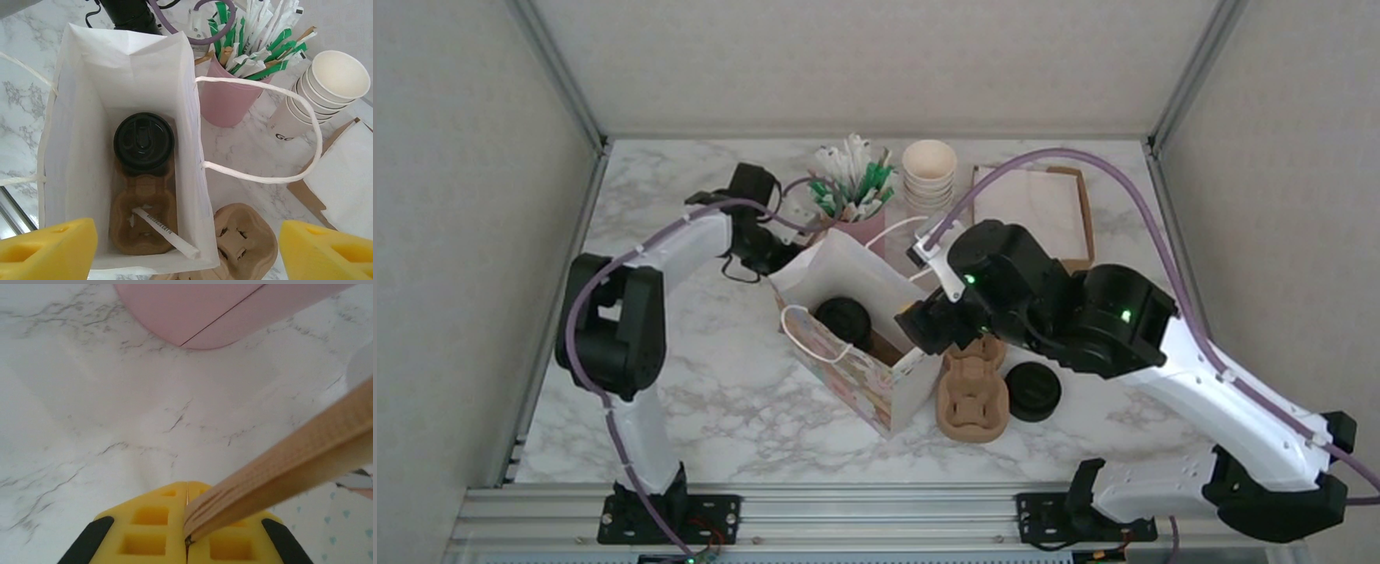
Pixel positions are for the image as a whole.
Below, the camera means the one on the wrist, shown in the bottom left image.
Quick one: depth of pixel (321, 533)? 4.6 inches.
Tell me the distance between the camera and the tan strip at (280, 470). 1.5 inches.
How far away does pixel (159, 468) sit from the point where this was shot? 5.7 inches.
